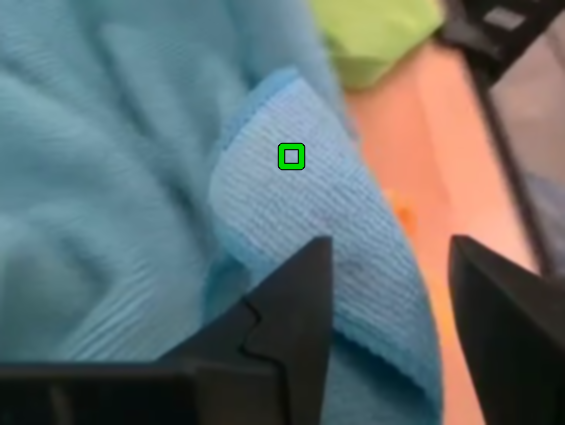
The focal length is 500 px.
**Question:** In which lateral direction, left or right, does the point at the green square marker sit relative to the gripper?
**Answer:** left

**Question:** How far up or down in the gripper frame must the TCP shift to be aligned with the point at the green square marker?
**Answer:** 1.8 cm up

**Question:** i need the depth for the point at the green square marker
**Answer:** 12.2 cm

